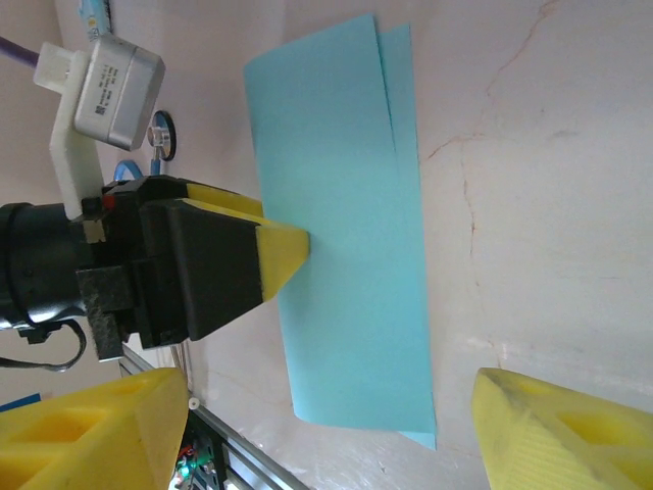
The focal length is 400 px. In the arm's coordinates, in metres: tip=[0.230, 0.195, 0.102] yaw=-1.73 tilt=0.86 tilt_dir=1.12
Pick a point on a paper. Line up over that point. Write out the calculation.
Paper: at (339, 178)
Where the gripper would land: (508, 294)
Offset right in the picture ≈ -0.093 m
Offset up in the picture ≈ 0.038 m
Picture right, in the arm's axes = (cos(yaw), sin(yaw)) = (cos(-1.73), sin(-1.73)) = (-0.159, -0.987)
Picture up, in the arm's axes = (-sin(yaw), cos(yaw)) = (0.987, -0.159)
Move = offset right * picture right + offset up * picture up = -0.093 * (-0.159, -0.987) + 0.038 * (0.987, -0.159) = (0.052, 0.086) m
New position = tip + move = (0.230, 0.195) + (0.052, 0.086) = (0.282, 0.281) m
Length of the move = sqrt(0.052^2 + 0.086^2) = 0.100 m
Already lined up (within 0.02 m)? 0.100 >= 0.02, so no
